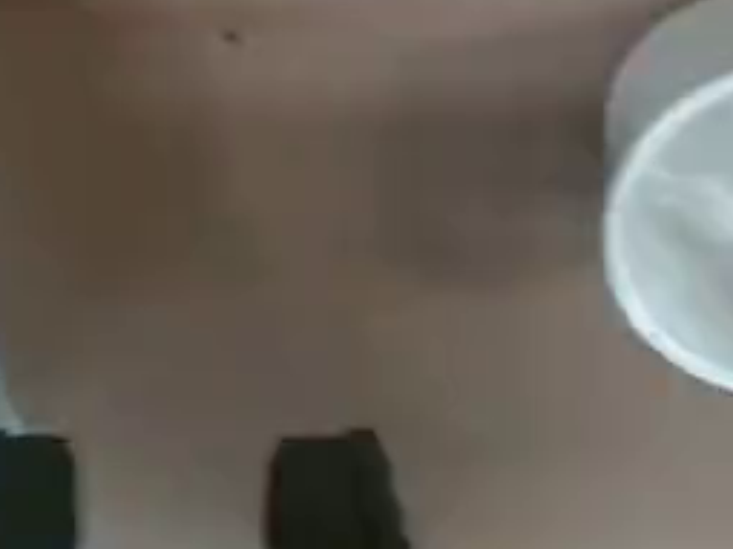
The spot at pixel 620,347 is 0.0 cm above the table.
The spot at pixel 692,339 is 8.2 cm above the table.
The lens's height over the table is 35.7 cm.
